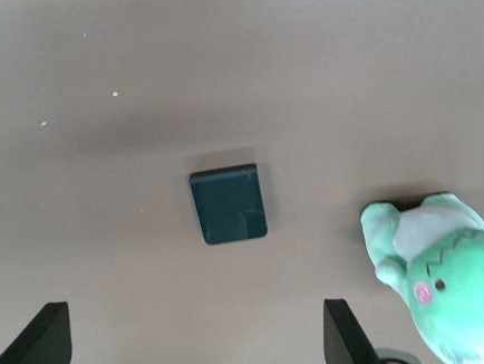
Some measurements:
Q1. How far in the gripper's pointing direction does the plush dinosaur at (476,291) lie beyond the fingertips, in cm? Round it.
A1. The plush dinosaur at (476,291) lies ahead of the gripper tips, along the gripper axis, by 14 cm.

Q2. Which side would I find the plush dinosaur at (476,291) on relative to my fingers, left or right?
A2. To reach the plush dinosaur at (476,291), the hand has to go right.

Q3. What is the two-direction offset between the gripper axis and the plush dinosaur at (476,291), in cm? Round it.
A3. Aligning the claw with the plush dinosaur at (476,291) in the gripper frame takes 19 cm to the right and 6 cm down.

